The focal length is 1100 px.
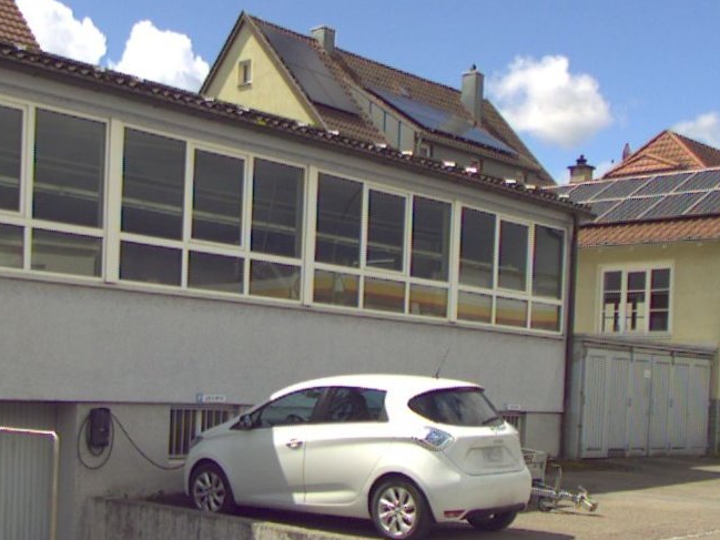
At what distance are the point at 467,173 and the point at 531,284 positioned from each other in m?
2.77

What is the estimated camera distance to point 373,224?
65.9ft

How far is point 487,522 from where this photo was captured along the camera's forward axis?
1150cm

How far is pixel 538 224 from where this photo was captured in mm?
20901

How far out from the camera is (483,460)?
414 inches

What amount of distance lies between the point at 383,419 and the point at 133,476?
3705 mm

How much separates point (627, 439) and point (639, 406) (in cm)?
76

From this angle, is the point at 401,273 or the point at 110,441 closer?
the point at 110,441

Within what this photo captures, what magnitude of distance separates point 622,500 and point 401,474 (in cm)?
493

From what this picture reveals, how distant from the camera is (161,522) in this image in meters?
11.4

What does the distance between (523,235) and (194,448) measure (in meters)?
10.4

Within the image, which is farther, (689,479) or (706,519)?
(689,479)

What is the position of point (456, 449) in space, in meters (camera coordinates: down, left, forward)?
(1.61, -0.87, 10.37)

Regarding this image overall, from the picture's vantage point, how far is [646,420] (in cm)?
2196

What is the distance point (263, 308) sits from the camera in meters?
14.5

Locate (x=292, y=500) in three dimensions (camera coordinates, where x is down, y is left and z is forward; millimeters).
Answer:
(2284, 687, 11265)

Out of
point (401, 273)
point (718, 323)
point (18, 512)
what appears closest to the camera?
point (18, 512)

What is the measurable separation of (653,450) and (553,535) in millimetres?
11676

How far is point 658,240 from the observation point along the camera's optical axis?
24728 mm

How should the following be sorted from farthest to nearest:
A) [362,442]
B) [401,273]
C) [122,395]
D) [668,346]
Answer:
[668,346] > [401,273] > [122,395] > [362,442]

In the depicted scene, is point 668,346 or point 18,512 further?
point 668,346

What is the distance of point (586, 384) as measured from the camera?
20.4 m

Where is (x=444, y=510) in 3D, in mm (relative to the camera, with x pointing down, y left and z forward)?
(2124, -762, 10208)
